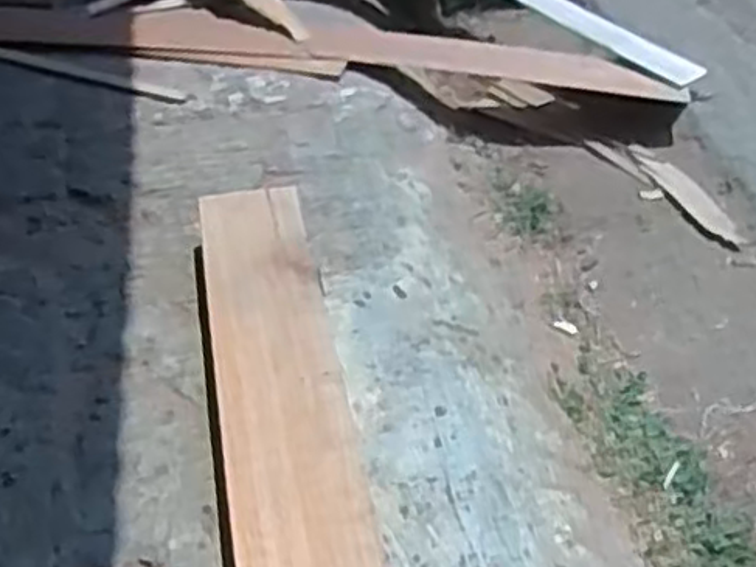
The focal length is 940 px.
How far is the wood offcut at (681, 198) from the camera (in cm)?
135.4
